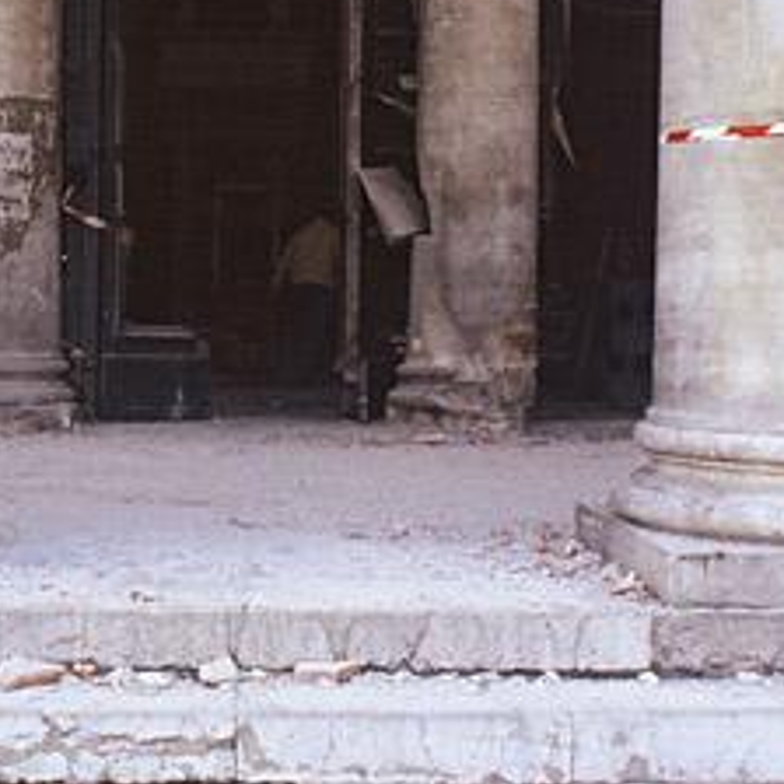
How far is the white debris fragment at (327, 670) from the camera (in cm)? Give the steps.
Edge pixels: (292, 673), (362, 669)
Real span ≈ 18.4 cm
Apparent span = √((362 - 292)² + (673 - 669)²) = 70 px
Focal length ≈ 1760 px
Depth = focal length × real span / apparent span = 1760 × 18.4 / 70 = 462.6 cm
